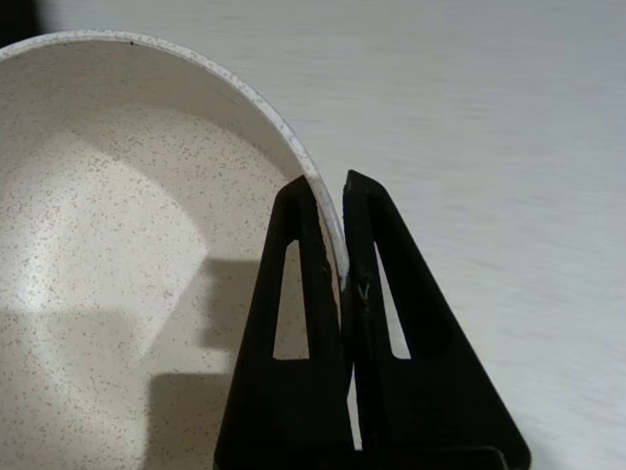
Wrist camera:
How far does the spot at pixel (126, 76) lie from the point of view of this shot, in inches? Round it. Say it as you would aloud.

Six inches.

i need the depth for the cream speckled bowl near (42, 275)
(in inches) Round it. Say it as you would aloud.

Seven inches.

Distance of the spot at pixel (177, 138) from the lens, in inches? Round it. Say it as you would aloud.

Seven inches.

